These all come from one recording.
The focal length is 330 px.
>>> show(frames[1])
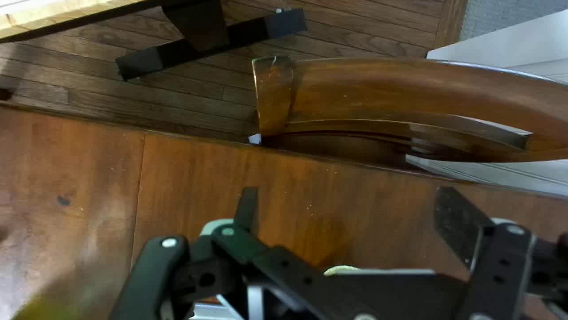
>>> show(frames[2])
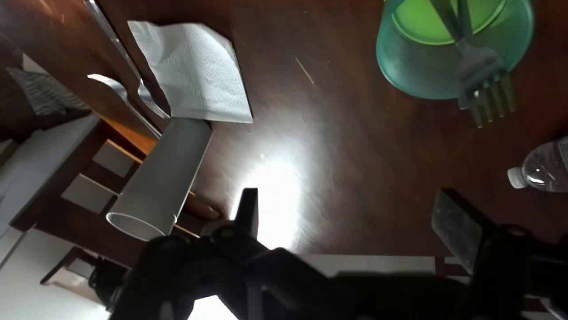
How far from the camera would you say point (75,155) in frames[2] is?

Roughly 73.6 centimetres.

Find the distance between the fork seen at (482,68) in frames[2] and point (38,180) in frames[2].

Just about 217.5 centimetres.

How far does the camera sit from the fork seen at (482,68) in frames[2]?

The depth is 22.1 centimetres.

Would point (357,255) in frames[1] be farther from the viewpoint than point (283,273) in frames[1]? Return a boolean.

true

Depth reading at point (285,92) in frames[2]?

Its depth is about 47.0 centimetres.

